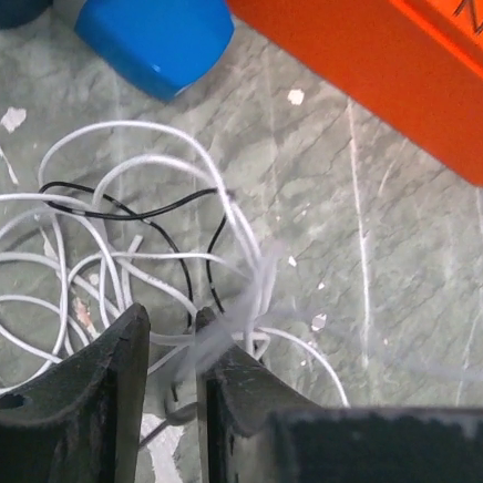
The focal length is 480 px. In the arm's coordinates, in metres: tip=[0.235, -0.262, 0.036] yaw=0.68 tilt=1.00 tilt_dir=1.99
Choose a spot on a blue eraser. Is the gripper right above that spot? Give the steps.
Blue eraser: at (161, 32)
Where the gripper would land: (145, 311)
Error right in the picture ~ -0.004 m
Error up in the picture ~ 0.092 m
Picture right, in the arm's axes = (cos(yaw), sin(yaw)) = (cos(0.68), sin(0.68)) = (0.778, 0.629)
Picture up, in the arm's axes = (-sin(yaw), cos(yaw)) = (-0.629, 0.778)
Move = error right * picture right + error up * picture up = -0.004 * (0.778, 0.629) + 0.092 * (-0.629, 0.778) = (-0.061, 0.069) m
New position = tip + move = (0.235, -0.262) + (-0.061, 0.069) = (0.174, -0.193) m
Length of the move = sqrt((-0.061)**2 + 0.069**2) = 0.092 m
Lined up (within 0.02 m)? 0.092 >= 0.02, so no
